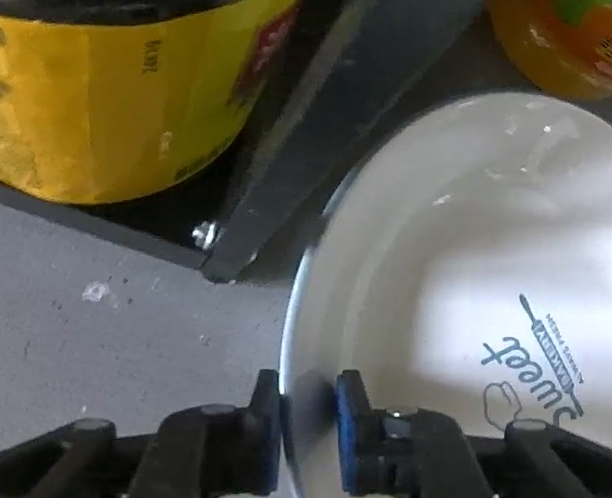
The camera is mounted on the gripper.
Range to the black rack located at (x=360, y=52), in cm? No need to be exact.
6 cm.
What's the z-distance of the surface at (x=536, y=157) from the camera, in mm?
197 mm.
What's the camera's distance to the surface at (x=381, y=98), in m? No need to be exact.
0.07 m.
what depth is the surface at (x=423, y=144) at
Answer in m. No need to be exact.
0.17 m.
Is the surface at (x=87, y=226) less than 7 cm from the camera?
No.
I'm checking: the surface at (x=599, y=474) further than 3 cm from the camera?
Yes.
